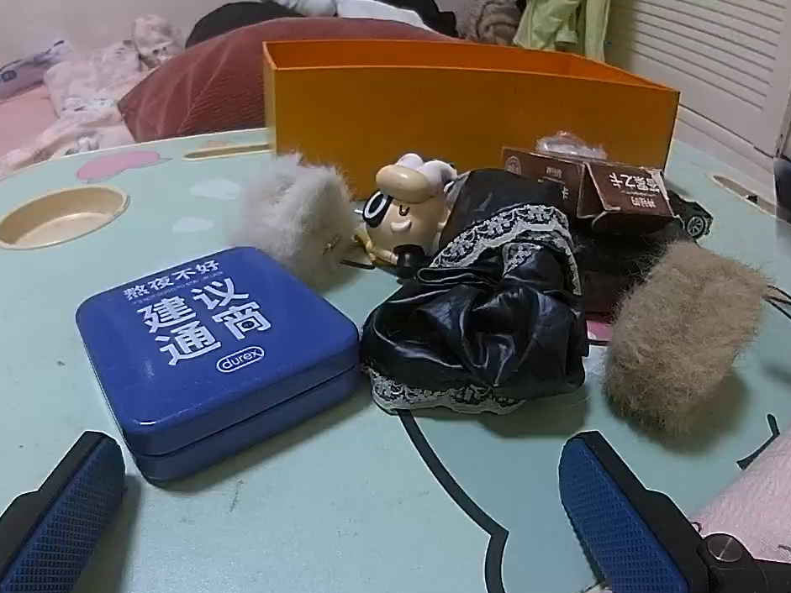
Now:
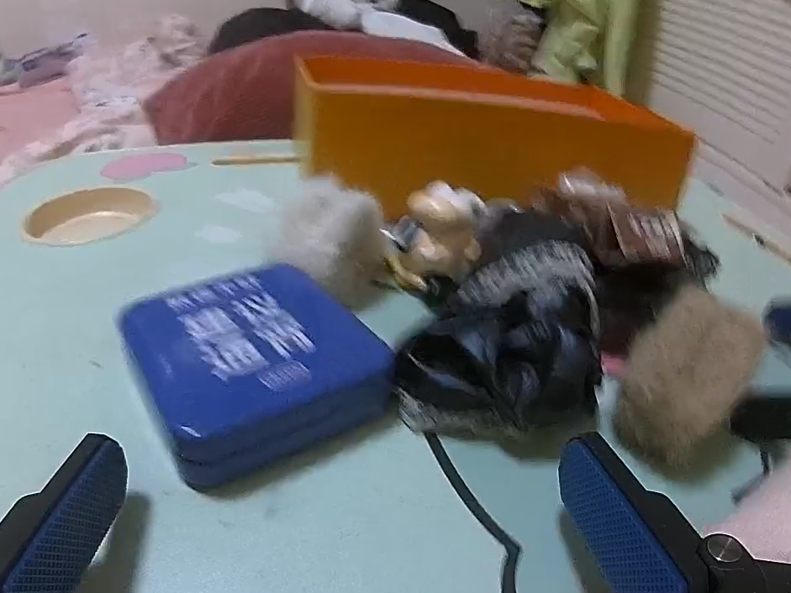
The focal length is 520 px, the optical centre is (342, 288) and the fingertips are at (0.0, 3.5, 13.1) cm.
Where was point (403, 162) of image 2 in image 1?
[372, 139]
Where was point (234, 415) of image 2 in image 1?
[191, 404]
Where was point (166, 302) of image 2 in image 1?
[125, 295]
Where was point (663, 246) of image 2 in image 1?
[648, 201]
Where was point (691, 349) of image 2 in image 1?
[684, 308]
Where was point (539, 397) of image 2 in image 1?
[519, 369]
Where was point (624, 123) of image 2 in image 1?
[601, 82]
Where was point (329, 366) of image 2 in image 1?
[288, 347]
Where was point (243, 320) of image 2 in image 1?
[200, 306]
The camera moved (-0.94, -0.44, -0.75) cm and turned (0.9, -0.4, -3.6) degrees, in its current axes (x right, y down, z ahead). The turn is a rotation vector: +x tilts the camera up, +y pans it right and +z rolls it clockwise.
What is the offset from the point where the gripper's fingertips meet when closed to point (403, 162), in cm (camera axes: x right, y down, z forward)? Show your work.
In image 1: (372, 139)
Lens distortion: too large to triangulate
Depth by eye ≈ 23.1 cm
Right of the camera = (x - centre x) · depth / focal length = (403 - 342) · 23.1 / 520 = 2.7 cm
Down from the camera = (y - centre y) · depth / focal length = (162 - 288) · 23.1 / 520 = -5.6 cm
From the fingertips = (right, down, depth) - fingertips = (2.7, -5.6, 23.1) - (0.0, 3.5, 13.1) = (2.7, -9.1, 10.0) cm
Is that point where the fingertips would close? no
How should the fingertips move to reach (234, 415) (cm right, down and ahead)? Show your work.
In image 1: (191, 404)
Lens distortion: too large to triangulate
Depth by eye ≈ 11.8 cm
Right of the camera = (x - centre x) · depth / focal length = (234 - 342) · 11.8 / 520 = -2.5 cm
Down from the camera = (y - centre y) · depth / focal length = (415 - 288) · 11.8 / 520 = 2.9 cm
From the fingertips = (right, down, depth) - fingertips = (-2.5, 2.9, 11.8) - (0.0, 3.5, 13.1) = (-2.5, -0.6, -1.3) cm
Is that point where the fingertips would close? maybe
